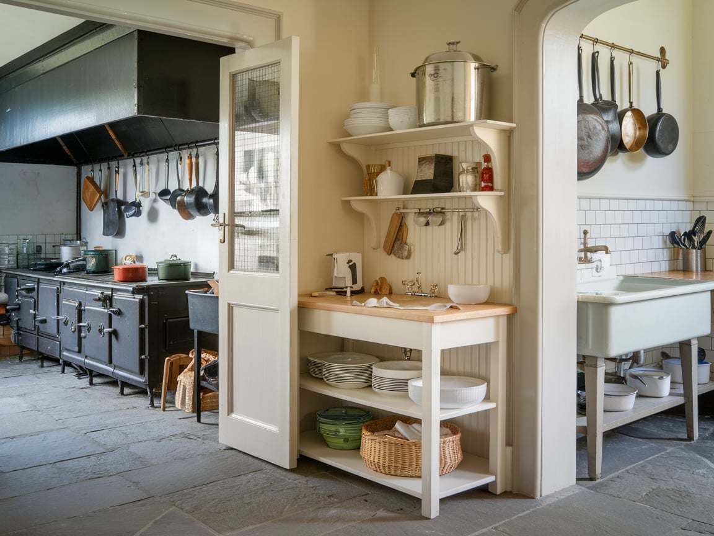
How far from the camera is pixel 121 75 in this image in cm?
498

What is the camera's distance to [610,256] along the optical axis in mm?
4492

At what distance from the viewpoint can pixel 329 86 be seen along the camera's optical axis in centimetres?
402

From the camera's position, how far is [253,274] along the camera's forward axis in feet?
12.6

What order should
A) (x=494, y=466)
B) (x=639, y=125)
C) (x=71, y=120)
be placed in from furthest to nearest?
(x=71, y=120), (x=639, y=125), (x=494, y=466)

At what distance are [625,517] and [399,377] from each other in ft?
3.93

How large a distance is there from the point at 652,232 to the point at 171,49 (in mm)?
3677

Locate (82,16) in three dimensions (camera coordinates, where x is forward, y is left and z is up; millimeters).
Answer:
(3324, 1305, 1196)

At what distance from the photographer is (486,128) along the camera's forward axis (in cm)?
332

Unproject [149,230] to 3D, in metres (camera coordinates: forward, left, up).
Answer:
(6.77, 2.01, 0.36)

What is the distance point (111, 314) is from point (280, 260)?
227 centimetres

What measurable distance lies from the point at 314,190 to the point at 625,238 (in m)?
2.28

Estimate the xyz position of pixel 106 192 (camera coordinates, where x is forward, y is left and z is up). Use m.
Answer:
(7.48, 2.68, 0.81)

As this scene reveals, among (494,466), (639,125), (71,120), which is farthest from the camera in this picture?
(71,120)

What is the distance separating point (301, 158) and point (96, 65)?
95.4 inches

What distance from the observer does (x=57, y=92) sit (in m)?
6.00

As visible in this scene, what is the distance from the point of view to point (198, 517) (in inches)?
121

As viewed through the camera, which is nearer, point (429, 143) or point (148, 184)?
point (429, 143)

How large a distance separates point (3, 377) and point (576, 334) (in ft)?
16.3

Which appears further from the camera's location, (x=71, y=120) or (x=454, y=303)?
(x=71, y=120)

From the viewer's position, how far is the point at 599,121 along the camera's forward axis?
436 cm

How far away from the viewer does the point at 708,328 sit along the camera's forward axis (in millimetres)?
4184
